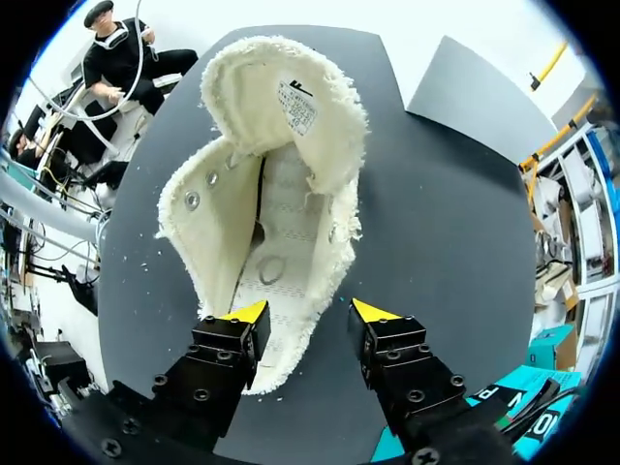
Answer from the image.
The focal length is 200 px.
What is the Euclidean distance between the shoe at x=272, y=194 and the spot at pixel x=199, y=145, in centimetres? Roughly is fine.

12

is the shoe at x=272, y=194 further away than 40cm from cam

no

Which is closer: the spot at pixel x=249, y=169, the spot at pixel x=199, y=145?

spot at pixel x=249, y=169

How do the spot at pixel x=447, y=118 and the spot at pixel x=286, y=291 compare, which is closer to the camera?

spot at pixel x=286, y=291

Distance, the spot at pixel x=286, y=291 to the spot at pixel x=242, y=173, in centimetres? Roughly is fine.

10

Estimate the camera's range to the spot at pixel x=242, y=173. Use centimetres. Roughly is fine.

14

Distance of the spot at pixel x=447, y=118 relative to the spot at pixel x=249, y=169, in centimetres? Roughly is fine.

29

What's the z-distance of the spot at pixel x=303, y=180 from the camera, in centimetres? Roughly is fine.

19

